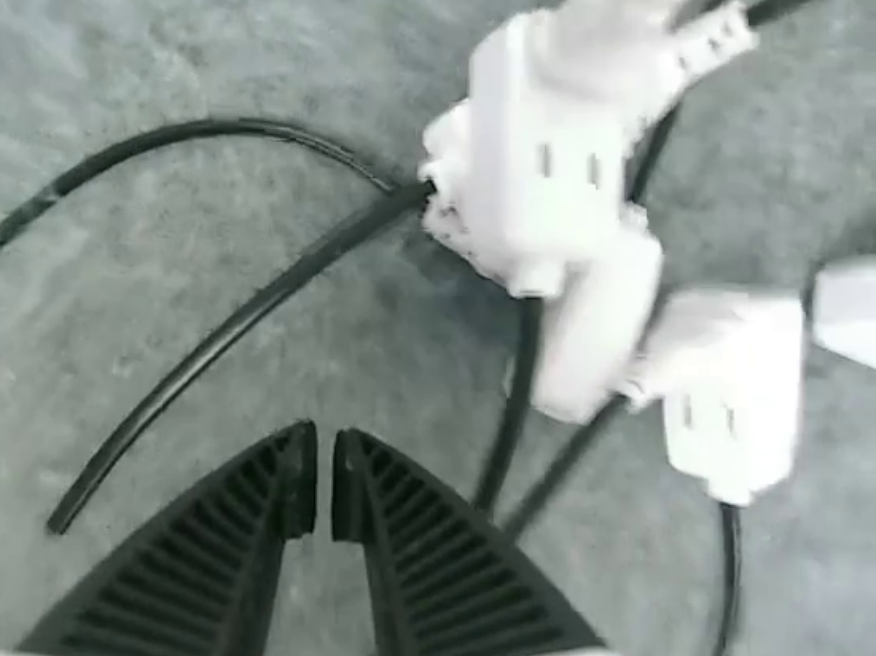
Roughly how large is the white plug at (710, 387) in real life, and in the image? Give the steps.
Physical size ≈ 5.2 cm
Opposite edges: (706, 485), (715, 289)
Size in pixels = √((715 − 706)² + (485 − 289)²) = 196 px
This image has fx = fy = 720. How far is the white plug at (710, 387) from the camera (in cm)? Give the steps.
Distance from the camera = focal length × physical size ÷ size in pixels = 720 × 5.2 ÷ 196 = 19.1 cm
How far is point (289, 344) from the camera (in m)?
0.193
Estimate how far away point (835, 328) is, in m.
0.205
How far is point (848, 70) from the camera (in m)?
0.219
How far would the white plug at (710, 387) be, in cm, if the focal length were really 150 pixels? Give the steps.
Distance from the camera = focal length × physical size ÷ size in pixels = 150 × 5.2 ÷ 196 = 4.0 cm
